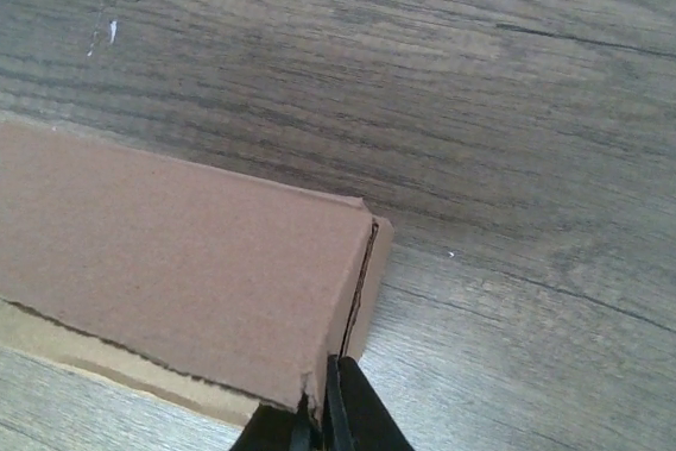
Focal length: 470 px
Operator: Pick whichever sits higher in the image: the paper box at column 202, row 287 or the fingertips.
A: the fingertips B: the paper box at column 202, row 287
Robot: B: the paper box at column 202, row 287
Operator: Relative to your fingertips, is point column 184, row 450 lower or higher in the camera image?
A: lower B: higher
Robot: A: lower
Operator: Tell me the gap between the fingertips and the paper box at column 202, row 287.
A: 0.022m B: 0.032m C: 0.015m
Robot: B: 0.032m
